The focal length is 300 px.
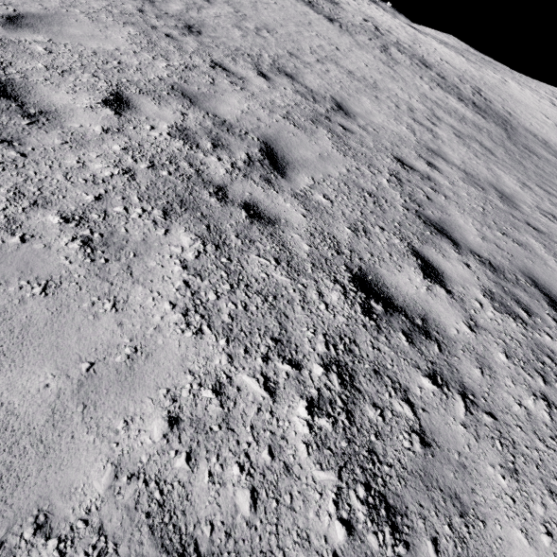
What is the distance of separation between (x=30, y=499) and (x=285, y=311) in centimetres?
155

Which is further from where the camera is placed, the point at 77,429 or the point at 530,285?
the point at 530,285

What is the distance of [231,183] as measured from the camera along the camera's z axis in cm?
322

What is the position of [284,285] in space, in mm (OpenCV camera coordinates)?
(49, 53, 2408)

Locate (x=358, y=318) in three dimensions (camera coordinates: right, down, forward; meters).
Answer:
(0.65, 0.32, 2.42)

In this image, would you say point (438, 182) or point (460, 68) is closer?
point (438, 182)

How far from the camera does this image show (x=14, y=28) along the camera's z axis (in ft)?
13.5

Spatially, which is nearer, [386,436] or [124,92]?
[386,436]

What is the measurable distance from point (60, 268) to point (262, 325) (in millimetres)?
1288

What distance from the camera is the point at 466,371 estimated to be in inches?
94.3

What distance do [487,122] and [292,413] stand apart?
1573 cm

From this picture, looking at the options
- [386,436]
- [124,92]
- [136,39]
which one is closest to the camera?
[386,436]

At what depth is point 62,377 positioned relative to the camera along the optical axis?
4.84 ft

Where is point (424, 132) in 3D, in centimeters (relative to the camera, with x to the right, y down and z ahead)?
(398, -397, 812)

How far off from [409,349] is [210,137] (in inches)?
130

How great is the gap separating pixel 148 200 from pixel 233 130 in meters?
2.10

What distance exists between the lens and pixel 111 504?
1.22 meters

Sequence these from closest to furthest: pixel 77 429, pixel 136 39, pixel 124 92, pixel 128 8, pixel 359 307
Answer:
pixel 77 429 < pixel 359 307 < pixel 124 92 < pixel 136 39 < pixel 128 8

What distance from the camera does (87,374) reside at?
4.97 ft

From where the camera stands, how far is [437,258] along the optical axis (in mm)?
3558

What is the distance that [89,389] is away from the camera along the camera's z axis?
148 cm

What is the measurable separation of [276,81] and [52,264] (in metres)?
6.53

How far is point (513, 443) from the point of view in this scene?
2.04 meters
